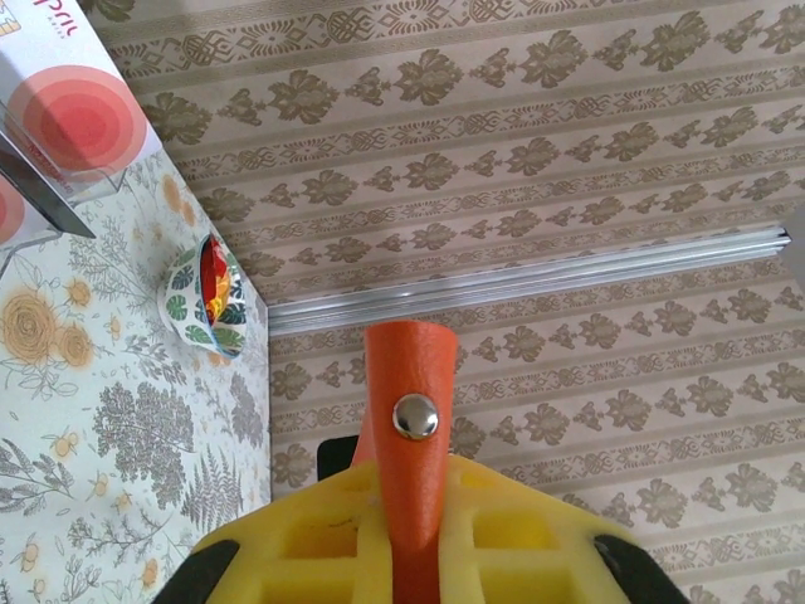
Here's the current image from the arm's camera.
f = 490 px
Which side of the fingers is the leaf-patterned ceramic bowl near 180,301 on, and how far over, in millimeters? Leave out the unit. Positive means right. -204
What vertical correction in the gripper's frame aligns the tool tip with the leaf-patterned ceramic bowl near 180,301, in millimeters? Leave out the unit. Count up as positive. -116
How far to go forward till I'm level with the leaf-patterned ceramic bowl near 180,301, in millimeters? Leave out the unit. 319
